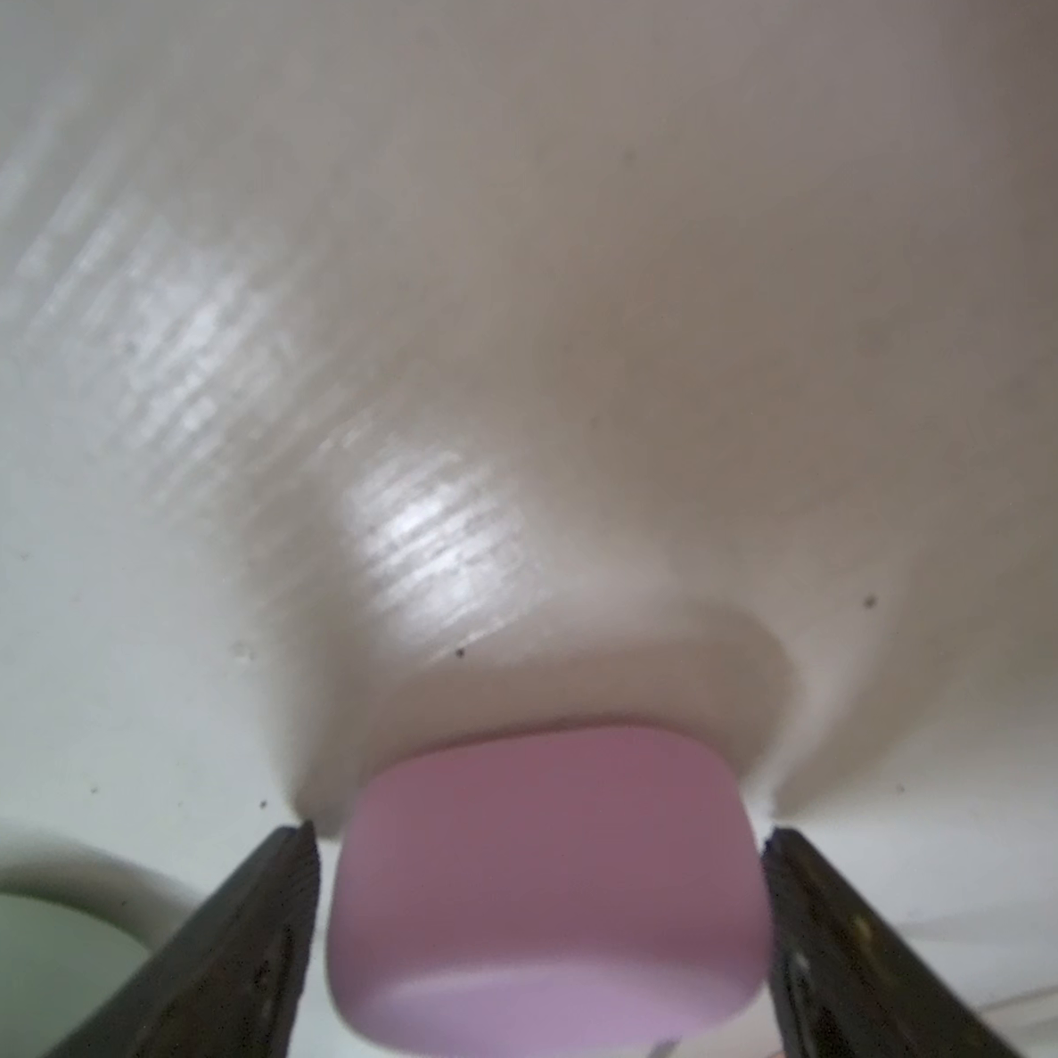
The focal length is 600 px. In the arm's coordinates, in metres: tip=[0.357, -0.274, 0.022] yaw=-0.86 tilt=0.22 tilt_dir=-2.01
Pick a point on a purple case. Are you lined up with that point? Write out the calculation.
Purple case: at (544, 896)
Spot straight below the gripper: (533, 813)
Gap right in the image ≈ 0.000 m
Gap up in the image ≈ 0.025 m, after correcting for the viewing angle (in raw pixels, the point is below the landing spot)
Image right, in the arm's axes = (cos(yaw), sin(yaw)) = (cos(-0.86), sin(-0.86)) = (0.652, -0.758)
Image up, in the arm's axes = (-sin(yaw), cos(yaw)) = (0.758, 0.652)
Move = gap right * image right + gap up * image up = 0.000 * (0.652, -0.758) + 0.025 * (0.758, 0.652) = (0.019, 0.016) m
Target = tip + move = (0.357, -0.274) + (0.019, 0.016) = (0.376, -0.258) m
Length of the move = sqrt(0.019^2 + 0.016^2) = 0.025 m
Lined up (within 0.02 m)? 0.025 >= 0.02, so no
